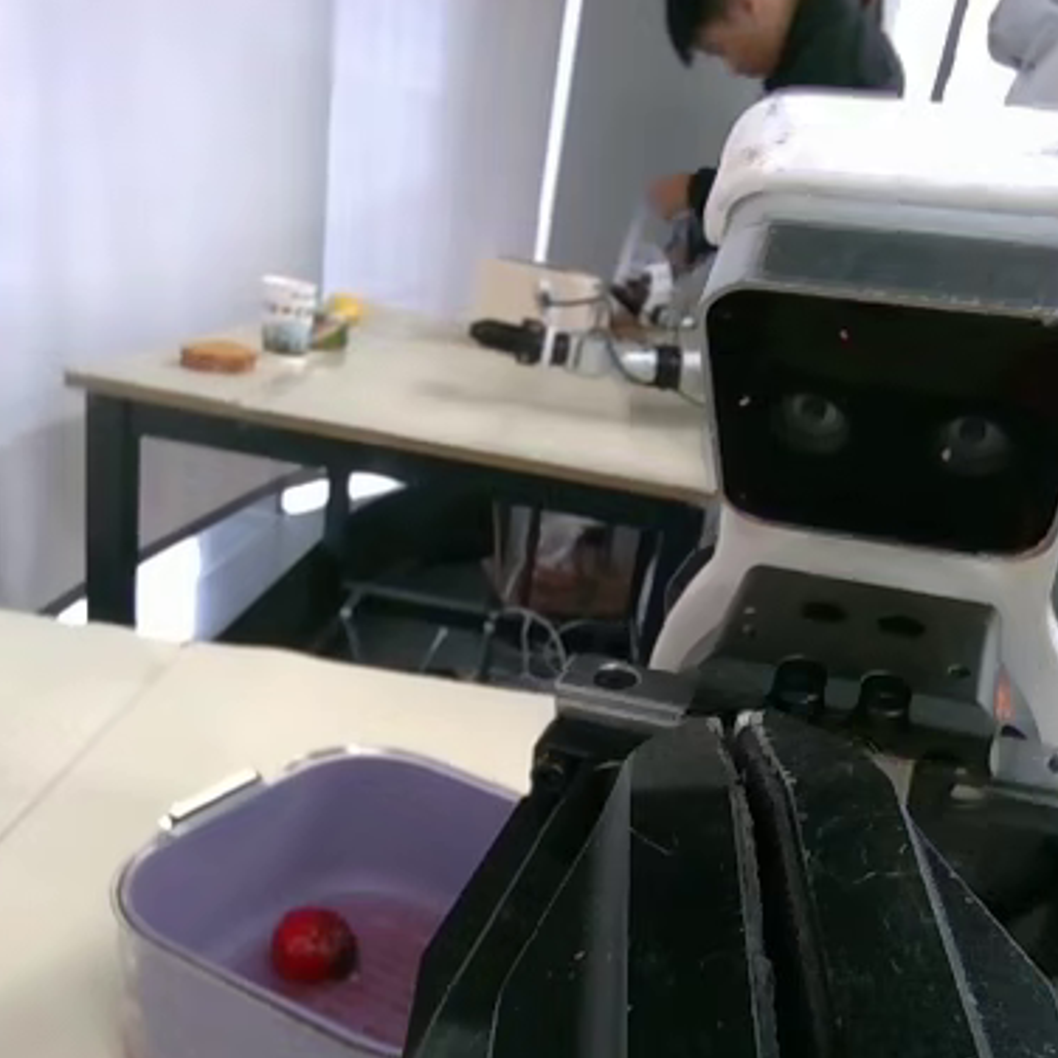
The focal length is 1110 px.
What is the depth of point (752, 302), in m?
0.110
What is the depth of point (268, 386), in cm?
121.4
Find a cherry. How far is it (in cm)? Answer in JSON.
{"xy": [310, 944], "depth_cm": 38.1}
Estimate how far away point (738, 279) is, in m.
0.108
